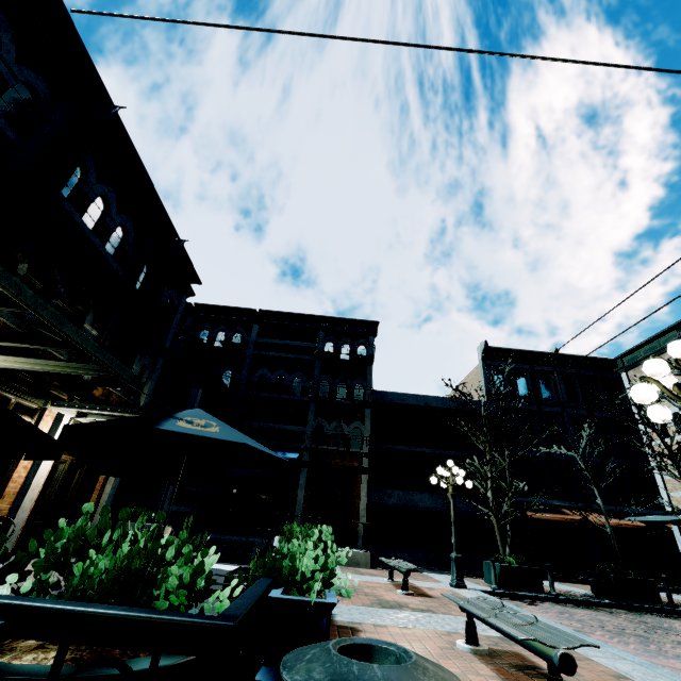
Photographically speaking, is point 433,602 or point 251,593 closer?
point 251,593

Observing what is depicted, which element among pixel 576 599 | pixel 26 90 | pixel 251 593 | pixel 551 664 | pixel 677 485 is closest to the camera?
pixel 251 593

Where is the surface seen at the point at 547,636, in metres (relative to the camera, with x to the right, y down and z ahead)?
(2.03, 2.91, 3.35)

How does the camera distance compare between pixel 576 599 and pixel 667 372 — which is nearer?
pixel 667 372

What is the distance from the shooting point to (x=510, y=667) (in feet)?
13.8

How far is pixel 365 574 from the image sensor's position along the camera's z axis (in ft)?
37.8

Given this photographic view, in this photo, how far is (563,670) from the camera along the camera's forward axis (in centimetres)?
294

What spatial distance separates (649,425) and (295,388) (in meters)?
15.8

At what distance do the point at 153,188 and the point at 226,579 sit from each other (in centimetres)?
1041

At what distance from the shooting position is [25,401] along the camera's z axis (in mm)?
7305

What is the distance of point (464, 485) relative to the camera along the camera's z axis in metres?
19.2

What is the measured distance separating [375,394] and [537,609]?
43.4ft

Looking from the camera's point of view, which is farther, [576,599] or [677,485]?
[677,485]

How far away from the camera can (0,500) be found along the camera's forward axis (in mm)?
6836

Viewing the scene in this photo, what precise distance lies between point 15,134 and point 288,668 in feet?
30.3

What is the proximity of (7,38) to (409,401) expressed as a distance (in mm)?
20406

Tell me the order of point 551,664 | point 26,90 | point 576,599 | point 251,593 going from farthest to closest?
1. point 576,599
2. point 26,90
3. point 551,664
4. point 251,593

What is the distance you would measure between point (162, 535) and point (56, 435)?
28.4 ft

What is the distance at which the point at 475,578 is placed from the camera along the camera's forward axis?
13609 mm

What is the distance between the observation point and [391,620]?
18.7 ft

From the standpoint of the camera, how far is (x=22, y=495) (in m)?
7.23

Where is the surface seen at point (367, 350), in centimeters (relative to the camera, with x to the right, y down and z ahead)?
(161, 60, 2025)

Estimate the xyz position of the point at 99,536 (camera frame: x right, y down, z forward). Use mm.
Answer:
(-1059, 863, 1496)
